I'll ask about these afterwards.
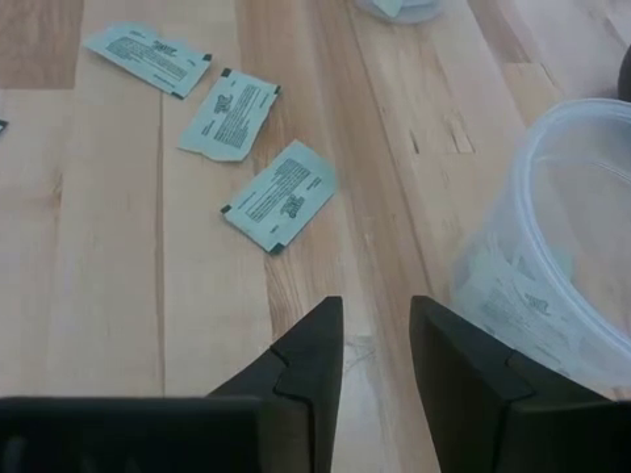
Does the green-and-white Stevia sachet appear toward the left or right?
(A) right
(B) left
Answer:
B
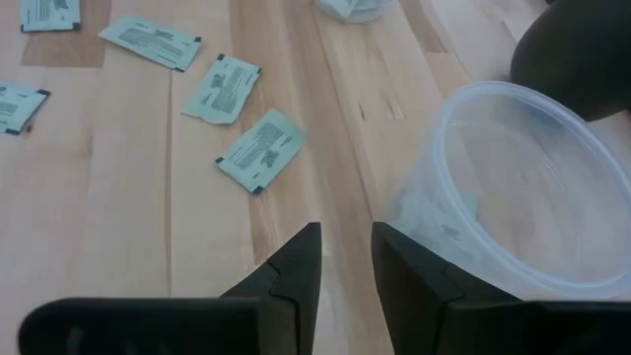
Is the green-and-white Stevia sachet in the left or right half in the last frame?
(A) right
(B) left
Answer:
B
